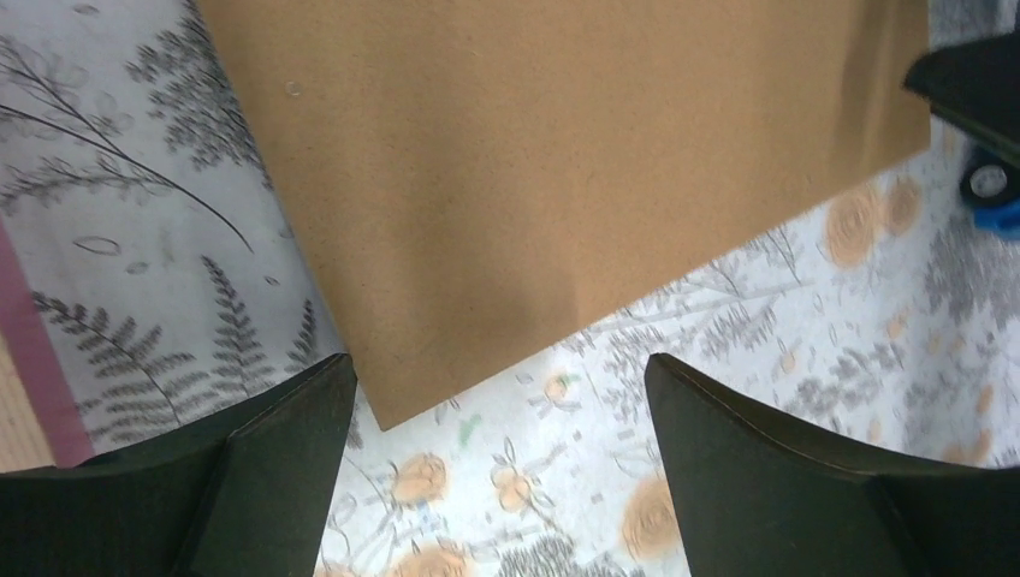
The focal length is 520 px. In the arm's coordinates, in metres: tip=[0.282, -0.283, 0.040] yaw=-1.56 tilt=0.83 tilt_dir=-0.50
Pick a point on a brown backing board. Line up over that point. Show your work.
Brown backing board: pixel (567, 180)
Where the gripper would land: (469, 339)
Offset right in the image ~ 0.036 m
Offset up in the image ~ 0.052 m
Image right, in the arm's axes = (cos(yaw), sin(yaw)) = (cos(-1.56), sin(-1.56)) = (0.011, -1.000)
Image up, in the arm's axes = (-sin(yaw), cos(yaw)) = (1.000, 0.011)
Move = offset right * image right + offset up * image up = 0.036 * (0.011, -1.000) + 0.052 * (1.000, 0.011) = (0.052, -0.035) m
Goal = tip + move = (0.282, -0.283) + (0.052, -0.035) = (0.334, -0.318) m
Length of the move = sqrt(0.052**2 + (-0.035)**2) = 0.063 m
Lined up already (within 0.02 m)? 0.063 >= 0.02, so no
